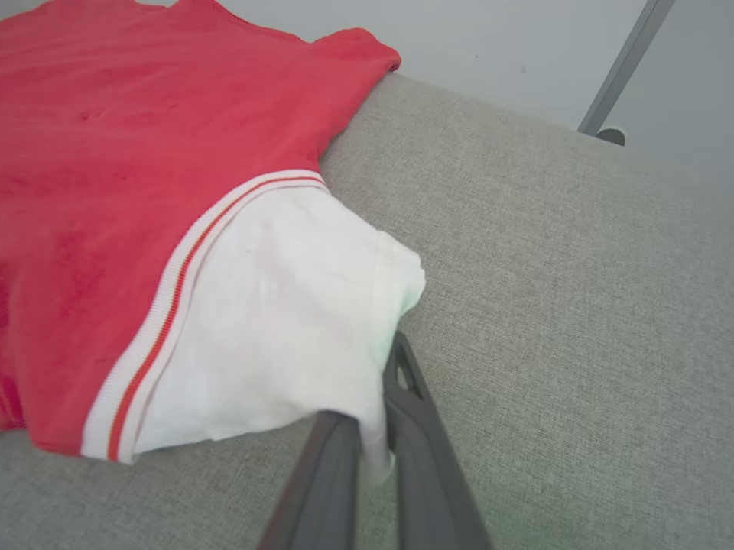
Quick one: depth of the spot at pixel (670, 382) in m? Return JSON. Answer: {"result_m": 0.169}
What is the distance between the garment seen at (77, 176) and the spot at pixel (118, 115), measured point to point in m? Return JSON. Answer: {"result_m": 0.062}
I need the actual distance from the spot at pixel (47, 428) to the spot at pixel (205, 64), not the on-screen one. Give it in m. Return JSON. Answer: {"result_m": 0.265}
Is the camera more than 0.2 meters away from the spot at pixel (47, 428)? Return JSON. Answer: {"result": false}
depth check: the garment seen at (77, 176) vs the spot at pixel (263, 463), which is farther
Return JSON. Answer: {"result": "garment seen at (77, 176)"}
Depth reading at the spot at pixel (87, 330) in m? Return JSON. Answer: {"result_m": 0.148}
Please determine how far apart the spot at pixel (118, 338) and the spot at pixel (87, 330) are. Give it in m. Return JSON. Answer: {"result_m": 0.018}
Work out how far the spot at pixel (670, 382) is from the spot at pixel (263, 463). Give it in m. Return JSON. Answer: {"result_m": 0.187}
